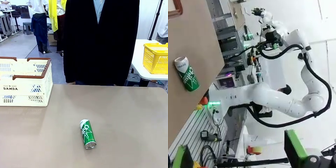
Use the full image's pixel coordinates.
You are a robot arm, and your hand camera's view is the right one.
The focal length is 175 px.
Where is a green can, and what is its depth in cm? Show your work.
Position in the image: (187, 74)
Endpoints: (178, 57), (194, 90)
Span in the image = sqrt((194 - 178)^2 + (90 - 57)^2) = 37 px
True span: about 14.2 cm
Depth = focal length * true span / span in the image = 175 * 14.2 / 37 = 67.2 cm
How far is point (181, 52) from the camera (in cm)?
67.3
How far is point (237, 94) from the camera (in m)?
1.124
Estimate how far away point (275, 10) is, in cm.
390.2
